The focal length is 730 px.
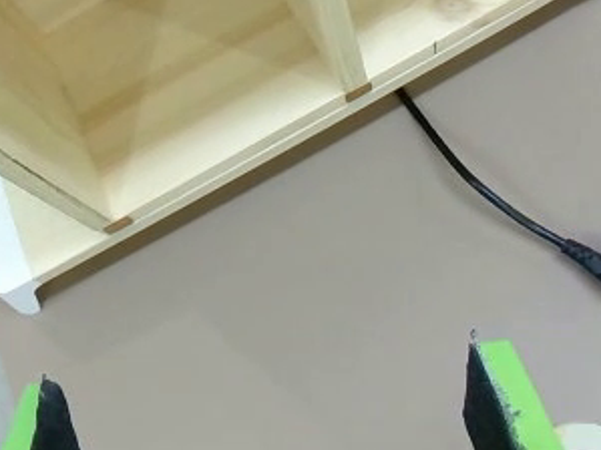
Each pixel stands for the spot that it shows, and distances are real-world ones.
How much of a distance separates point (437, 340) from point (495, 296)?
5.1cm

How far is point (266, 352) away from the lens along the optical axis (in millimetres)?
518

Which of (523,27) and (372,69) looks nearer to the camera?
(372,69)

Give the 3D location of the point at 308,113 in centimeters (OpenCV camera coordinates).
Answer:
(0.6, -7.5, 48.6)

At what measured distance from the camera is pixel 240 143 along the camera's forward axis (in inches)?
19.25

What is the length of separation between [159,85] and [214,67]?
0.042 m

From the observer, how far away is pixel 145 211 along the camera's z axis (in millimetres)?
498

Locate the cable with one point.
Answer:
(491, 199)

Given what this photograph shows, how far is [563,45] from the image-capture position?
53.3 cm

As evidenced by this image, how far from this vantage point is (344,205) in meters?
0.534

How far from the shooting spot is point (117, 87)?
51.7cm

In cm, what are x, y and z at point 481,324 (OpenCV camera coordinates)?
(12.6, 6.9, 49.4)

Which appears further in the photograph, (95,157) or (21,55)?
(95,157)

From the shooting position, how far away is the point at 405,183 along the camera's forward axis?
1.736 ft

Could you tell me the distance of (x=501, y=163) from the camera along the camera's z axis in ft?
1.705

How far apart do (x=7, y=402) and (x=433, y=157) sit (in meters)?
1.200

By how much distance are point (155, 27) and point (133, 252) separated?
0.572 feet

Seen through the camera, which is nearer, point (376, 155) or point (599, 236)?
point (599, 236)
